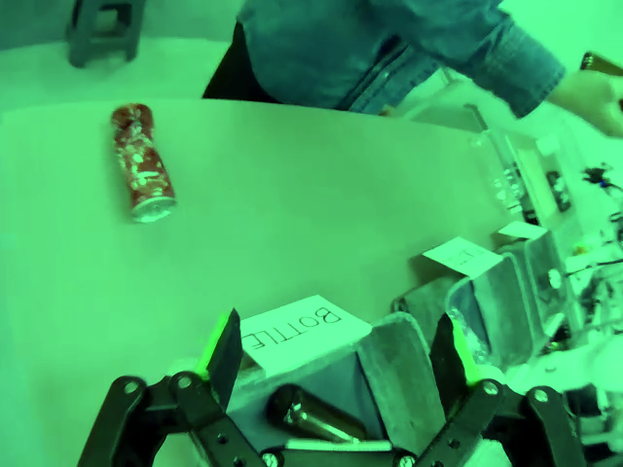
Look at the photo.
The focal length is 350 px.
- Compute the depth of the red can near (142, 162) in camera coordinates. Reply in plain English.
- The red can near (142, 162) has a depth from the camera of 13.3 in.
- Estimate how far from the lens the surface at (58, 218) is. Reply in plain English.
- The estimated depth of the surface at (58, 218) from the camera is 12.2 in.
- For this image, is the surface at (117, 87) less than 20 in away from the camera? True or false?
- false
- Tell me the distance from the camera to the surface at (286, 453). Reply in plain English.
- From where the picture was taken, the surface at (286, 453) is about 3.0 in away.
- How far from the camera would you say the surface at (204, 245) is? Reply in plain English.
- From where the picture was taken, the surface at (204, 245) is about 15.6 in away.
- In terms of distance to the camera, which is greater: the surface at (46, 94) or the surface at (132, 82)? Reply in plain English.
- For the surface at (46, 94) versus the surface at (132, 82), the deeper object is the surface at (132, 82).
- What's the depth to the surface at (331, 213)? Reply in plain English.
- The image puts the surface at (331, 213) at a depth of 20.5 in.
